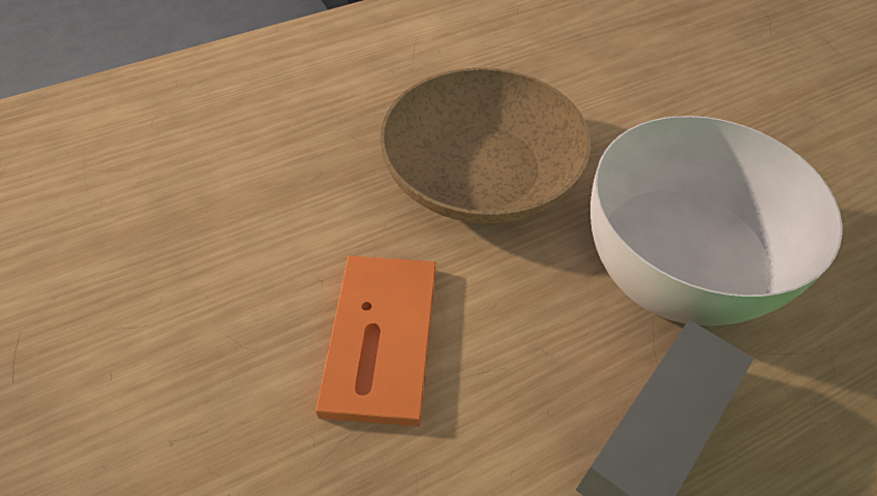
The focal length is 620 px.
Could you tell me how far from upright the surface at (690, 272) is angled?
90°.
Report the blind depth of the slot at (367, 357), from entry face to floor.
0.6 centimeters.
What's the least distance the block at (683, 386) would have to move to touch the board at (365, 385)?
8.7 centimeters.
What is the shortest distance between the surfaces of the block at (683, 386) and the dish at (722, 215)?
0.6 centimeters.
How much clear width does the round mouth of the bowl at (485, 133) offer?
13.8 centimeters.
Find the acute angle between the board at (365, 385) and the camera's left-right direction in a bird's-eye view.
85°.
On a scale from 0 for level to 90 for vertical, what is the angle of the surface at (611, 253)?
83°.
